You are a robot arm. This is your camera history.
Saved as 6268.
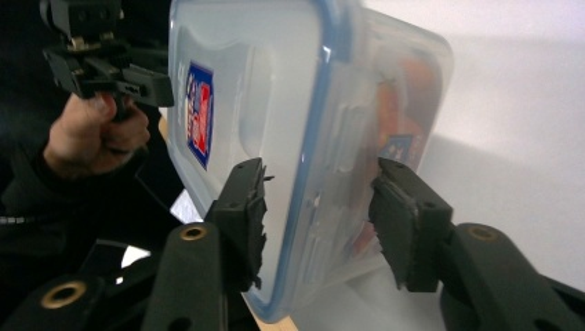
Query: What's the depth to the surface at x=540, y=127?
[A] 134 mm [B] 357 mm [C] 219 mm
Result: [A]
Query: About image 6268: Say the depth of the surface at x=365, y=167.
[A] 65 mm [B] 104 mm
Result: [B]
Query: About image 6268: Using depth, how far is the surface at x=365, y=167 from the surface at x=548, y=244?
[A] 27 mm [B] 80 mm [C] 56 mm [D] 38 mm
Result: [B]
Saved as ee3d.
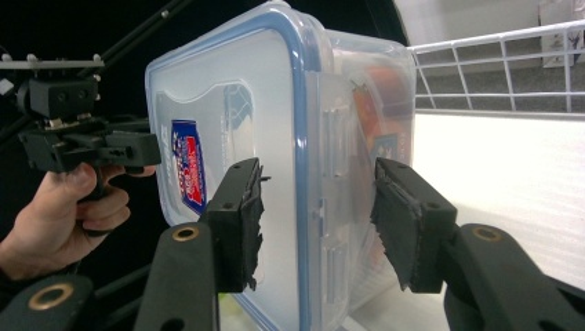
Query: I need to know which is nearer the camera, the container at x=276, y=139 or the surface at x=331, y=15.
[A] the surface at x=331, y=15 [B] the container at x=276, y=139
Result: [B]
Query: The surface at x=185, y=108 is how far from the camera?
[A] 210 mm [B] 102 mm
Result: [A]
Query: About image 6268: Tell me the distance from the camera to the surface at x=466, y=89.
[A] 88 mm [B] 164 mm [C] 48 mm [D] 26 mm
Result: [B]
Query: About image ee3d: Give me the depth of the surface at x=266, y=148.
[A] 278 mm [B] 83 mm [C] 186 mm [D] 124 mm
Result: [D]
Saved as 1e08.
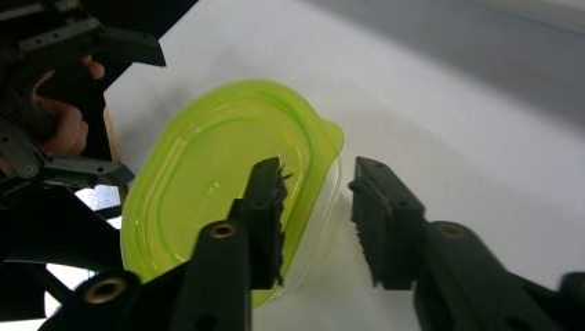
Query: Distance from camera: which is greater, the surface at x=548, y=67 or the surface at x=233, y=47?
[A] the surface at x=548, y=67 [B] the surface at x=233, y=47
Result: [B]
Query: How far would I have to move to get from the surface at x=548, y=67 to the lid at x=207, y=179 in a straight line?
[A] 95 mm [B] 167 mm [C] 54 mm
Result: [B]
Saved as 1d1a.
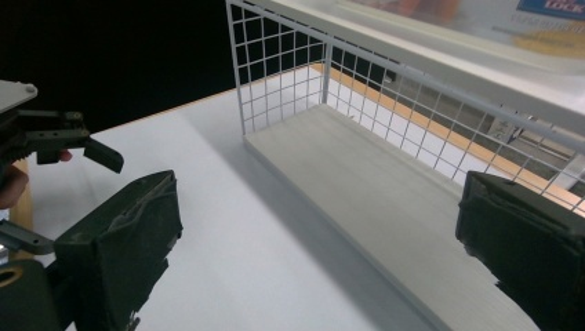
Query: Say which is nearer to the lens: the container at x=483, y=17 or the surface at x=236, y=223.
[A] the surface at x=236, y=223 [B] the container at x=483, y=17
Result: [B]
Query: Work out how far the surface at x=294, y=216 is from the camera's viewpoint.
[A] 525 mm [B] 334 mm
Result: [B]
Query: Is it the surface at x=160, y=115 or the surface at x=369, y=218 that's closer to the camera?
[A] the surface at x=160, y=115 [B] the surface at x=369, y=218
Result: [B]
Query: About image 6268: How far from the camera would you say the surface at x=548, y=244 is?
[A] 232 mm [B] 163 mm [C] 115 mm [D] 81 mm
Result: [C]
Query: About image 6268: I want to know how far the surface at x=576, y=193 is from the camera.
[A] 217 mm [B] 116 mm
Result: [B]
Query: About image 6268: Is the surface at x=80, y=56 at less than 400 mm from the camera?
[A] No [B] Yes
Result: [B]
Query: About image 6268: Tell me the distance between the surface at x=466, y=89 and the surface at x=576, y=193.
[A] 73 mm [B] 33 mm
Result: [A]
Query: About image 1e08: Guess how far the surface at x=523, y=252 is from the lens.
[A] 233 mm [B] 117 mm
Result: [B]
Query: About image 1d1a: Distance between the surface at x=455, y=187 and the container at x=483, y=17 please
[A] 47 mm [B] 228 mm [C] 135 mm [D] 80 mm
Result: [B]
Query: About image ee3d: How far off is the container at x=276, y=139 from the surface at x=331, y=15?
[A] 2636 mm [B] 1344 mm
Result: [B]
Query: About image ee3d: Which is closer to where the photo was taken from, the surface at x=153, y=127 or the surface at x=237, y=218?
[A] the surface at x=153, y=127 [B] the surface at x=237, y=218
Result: [B]
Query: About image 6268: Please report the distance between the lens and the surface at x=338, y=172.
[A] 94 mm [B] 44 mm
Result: [A]
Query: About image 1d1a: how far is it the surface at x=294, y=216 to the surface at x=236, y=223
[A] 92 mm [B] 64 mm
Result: [B]
